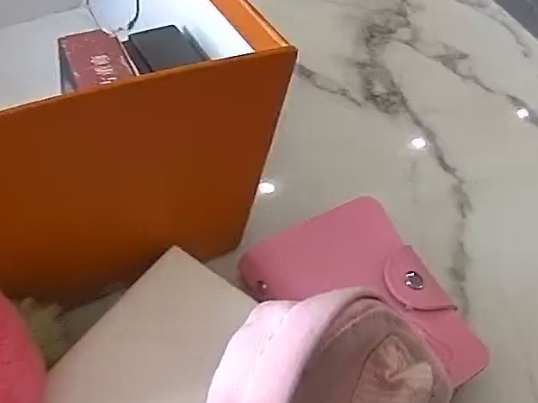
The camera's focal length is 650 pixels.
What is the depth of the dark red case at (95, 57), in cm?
24.9
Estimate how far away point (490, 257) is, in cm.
33.1
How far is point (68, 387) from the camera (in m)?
0.226
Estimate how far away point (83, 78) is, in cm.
22.8
